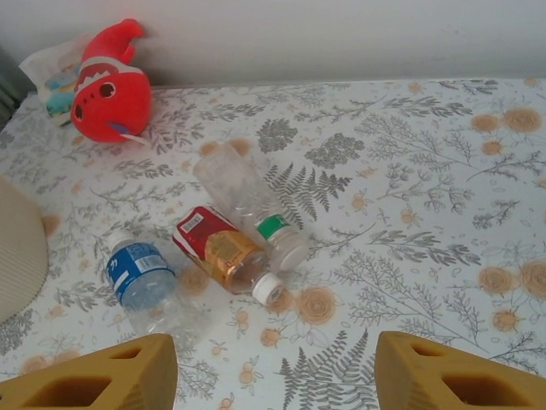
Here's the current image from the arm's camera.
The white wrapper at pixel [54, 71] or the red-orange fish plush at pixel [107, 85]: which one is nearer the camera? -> red-orange fish plush
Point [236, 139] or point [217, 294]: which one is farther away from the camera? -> point [236, 139]
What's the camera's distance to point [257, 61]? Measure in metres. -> 0.645
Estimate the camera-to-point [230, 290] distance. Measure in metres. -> 0.403
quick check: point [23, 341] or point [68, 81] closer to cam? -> point [23, 341]
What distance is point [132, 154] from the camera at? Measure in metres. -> 0.600
